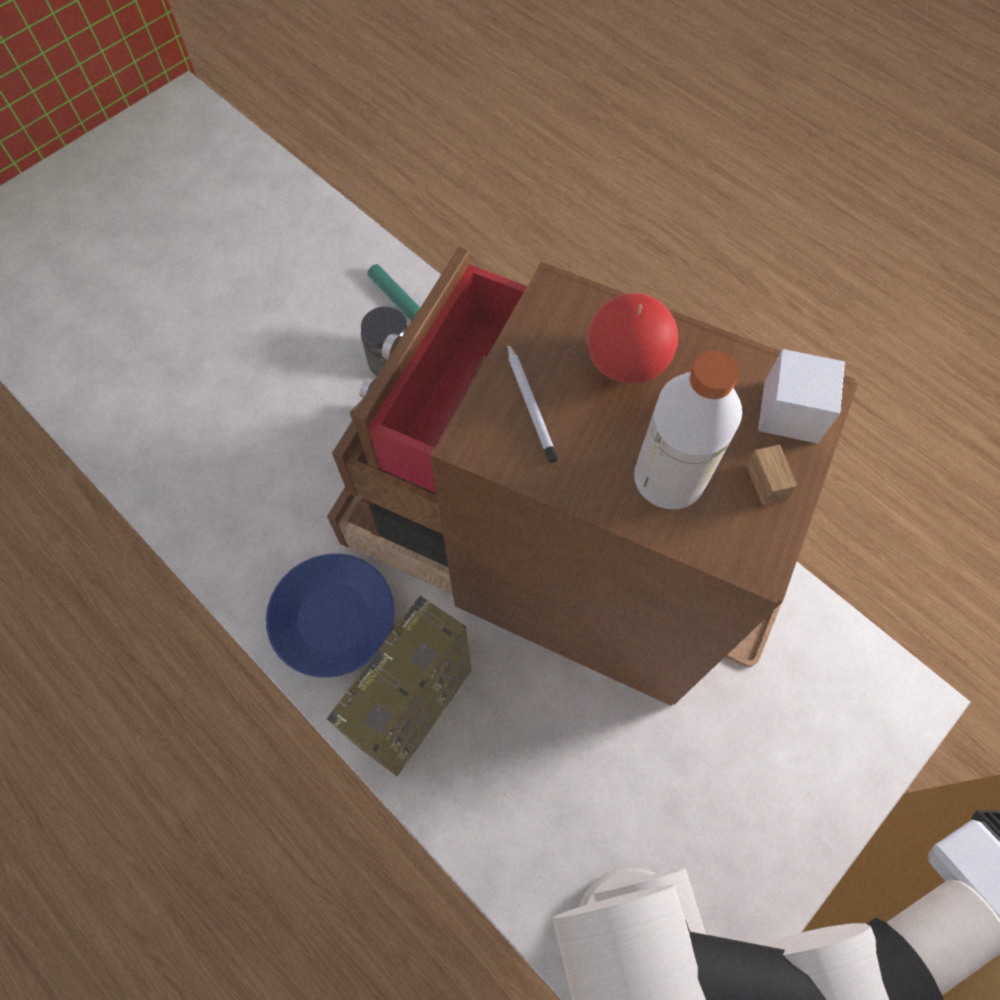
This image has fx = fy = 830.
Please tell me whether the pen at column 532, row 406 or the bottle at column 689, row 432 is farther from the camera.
pen
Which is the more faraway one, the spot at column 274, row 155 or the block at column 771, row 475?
spot at column 274, row 155
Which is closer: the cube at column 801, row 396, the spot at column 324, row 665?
cube at column 801, row 396
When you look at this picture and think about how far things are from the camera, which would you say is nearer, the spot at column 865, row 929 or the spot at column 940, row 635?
spot at column 865, row 929
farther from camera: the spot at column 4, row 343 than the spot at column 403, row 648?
yes
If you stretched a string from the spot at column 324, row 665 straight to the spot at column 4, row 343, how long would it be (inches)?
28.8
